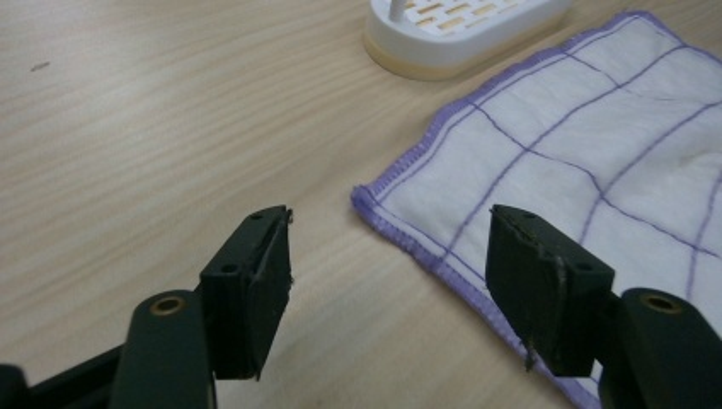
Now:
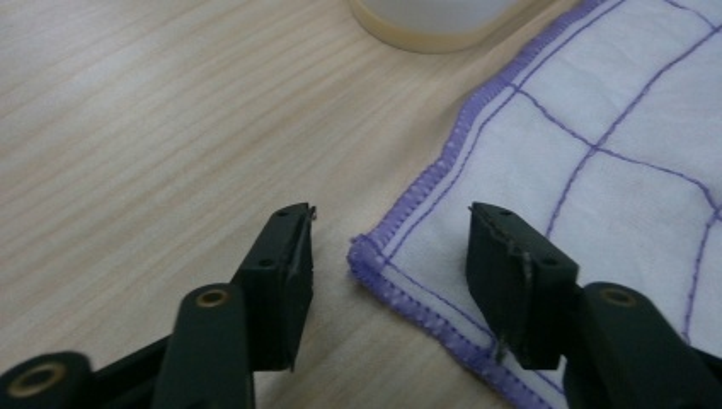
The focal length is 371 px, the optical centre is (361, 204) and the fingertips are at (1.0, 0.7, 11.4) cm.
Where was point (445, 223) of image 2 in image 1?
[420, 184]
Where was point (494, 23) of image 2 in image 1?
[465, 63]
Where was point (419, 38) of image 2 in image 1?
[411, 68]
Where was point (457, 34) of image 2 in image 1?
[438, 68]
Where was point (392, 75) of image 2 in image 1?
[389, 91]
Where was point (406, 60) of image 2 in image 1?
[400, 83]
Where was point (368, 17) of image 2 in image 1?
[375, 51]
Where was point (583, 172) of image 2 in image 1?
[517, 164]
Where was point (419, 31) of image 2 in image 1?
[411, 63]
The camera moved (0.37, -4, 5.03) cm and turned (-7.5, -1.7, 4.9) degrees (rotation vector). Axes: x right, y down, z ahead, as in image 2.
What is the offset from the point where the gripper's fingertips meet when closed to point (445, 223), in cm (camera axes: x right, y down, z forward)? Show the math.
In image 1: (420, 184)
Lens distortion: small
With the camera's turn undone = (420, 184) rotated by (7.5, 1.7, -4.9) degrees = (428, 129)
Shift in y = 129 - 223 = -94 px
Pixels from centre = 129 - 204 = -75 px
Depth = (focal length * move down - pixels from centre * move ahead) / shift = (371 * (-4) - (-75) * 5.03) / (-94) = (-1484 - (-377.25)) / (-94) = -1106.75 / (-94) = 11.8 cm
Right of the camera = (x - centre x) * depth / focal length = (445 - 361) * 11.8 / 371 = 2.7 cm
Down from the camera = (y - centre y) * depth / focal length = (223 - 204) * 11.8 / 371 = 0.6 cm
Offset = (right, down, depth) - fingertips = (2.7, 0.6, 11.8) - (1.0, 0.7, 11.4) = (1.7, -0.1, 0.4) cm
Between the fingers? yes
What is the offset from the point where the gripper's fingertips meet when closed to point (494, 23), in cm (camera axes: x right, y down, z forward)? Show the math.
In image 1: (465, 63)
Lens distortion: small
With the camera's turn undone = (465, 63) rotated by (7.5, 1.7, -4.9) degrees = (468, -7)
Shift in y = -7 - 23 = -30 px
Pixels from centre = -7 - 204 = -211 px
Depth = (focal length * move down - pixels from centre * move ahead) / shift = (371 * (-4) - (-211) * 5.03) / (-30) = (-1484 - (-1061.33)) / (-30) = -422.67 / (-30) = 14.1 cm
Right of the camera = (x - centre x) * depth / focal length = (494 - 361) * 14.1 / 371 = 5.1 cm
Down from the camera = (y - centre y) * depth / focal length = (23 - 204) * 14.1 / 371 = -6.9 cm
Offset = (right, down, depth) - fingertips = (5.1, -6.9, 14.1) - (1.0, 0.7, 11.4) = (4.1, -7.6, 2.7) cm
Between the fingers? no
